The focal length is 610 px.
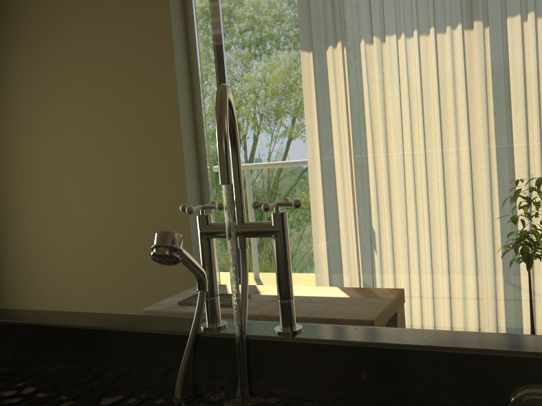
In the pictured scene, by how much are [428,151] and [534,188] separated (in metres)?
0.80

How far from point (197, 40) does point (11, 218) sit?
76.5 inches

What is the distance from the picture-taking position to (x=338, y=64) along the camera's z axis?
3.26 m

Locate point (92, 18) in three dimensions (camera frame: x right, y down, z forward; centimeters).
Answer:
(-116, -120, 398)

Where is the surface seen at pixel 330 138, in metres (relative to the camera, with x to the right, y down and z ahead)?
(0.33, -0.35, 3.33)

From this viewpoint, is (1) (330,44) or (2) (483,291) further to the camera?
(1) (330,44)

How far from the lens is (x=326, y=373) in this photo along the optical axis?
1.08m

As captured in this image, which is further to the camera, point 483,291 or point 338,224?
point 338,224

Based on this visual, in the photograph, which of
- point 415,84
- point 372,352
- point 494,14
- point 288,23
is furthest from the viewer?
point 288,23

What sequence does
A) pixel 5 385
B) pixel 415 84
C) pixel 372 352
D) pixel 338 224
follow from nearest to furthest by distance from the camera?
1. pixel 372 352
2. pixel 5 385
3. pixel 415 84
4. pixel 338 224

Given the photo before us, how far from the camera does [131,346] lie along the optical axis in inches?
49.9

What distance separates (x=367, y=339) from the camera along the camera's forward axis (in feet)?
3.49

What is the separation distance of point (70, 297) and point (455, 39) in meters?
3.07

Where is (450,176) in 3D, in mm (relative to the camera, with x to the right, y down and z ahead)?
(904, -132, 3057)

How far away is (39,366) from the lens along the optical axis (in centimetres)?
139

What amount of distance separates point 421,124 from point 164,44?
5.51ft

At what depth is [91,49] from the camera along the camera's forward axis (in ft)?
13.2

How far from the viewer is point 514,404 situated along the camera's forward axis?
0.94 m

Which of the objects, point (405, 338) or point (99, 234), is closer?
point (405, 338)

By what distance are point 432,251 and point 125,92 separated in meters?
2.16

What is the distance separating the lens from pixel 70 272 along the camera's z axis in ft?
14.1

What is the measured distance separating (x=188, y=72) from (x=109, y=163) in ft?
2.63

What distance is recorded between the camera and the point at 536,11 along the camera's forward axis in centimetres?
281
